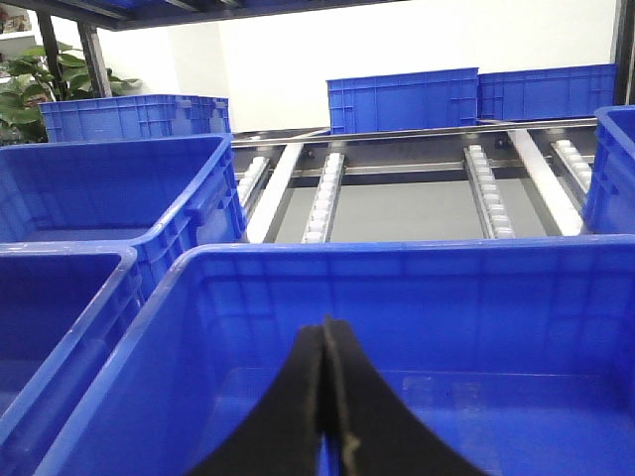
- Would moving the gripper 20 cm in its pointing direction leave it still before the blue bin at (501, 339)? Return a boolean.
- true
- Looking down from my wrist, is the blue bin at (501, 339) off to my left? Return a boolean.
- false
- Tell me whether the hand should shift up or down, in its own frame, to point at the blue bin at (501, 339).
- down
